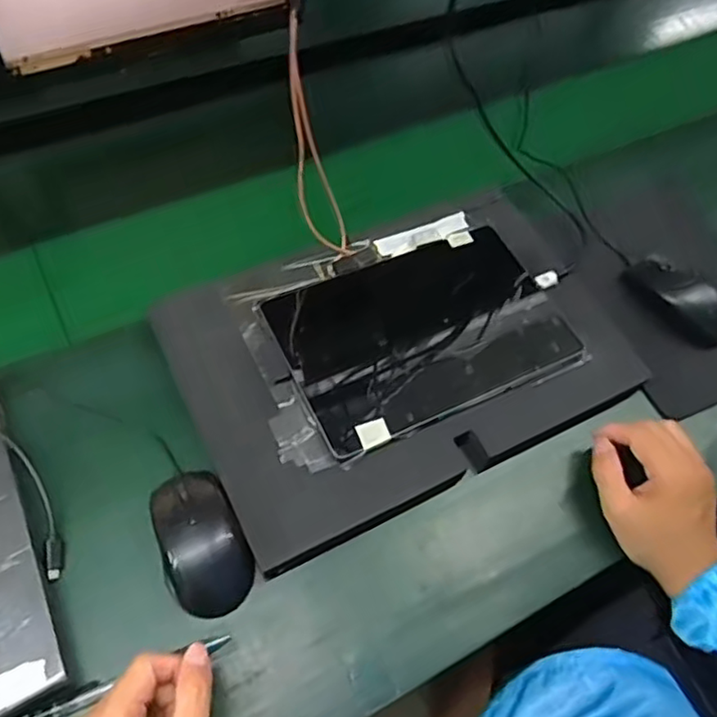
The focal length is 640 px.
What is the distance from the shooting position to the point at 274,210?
755 mm

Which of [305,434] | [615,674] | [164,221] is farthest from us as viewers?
[164,221]

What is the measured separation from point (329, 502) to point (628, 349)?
31.0 centimetres

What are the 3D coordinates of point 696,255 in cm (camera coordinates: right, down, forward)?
(38.1, -11.6, 72.6)

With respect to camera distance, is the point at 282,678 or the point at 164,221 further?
the point at 164,221

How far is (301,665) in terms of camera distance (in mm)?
465

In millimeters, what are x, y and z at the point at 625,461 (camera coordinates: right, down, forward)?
(216, 83, 520)

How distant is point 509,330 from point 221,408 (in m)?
0.27

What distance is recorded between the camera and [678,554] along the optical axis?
0.50 m

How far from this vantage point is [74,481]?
0.53 meters

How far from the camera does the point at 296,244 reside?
2.469ft

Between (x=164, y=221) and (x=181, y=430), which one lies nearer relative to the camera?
(x=181, y=430)

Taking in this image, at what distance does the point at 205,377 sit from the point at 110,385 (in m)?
0.09

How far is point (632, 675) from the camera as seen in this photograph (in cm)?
60.9

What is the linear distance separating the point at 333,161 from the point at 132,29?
11.64 inches

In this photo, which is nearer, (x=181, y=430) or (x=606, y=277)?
(x=181, y=430)

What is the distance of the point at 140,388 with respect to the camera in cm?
55.9

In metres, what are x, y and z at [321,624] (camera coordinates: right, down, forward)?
(-0.028, 0.200, 0.484)

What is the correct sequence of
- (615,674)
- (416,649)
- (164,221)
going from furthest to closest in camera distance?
(164,221)
(615,674)
(416,649)

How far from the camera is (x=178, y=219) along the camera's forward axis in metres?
0.77

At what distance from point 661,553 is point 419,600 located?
193 millimetres

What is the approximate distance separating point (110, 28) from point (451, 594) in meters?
0.71

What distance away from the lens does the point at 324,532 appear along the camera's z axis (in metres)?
0.49
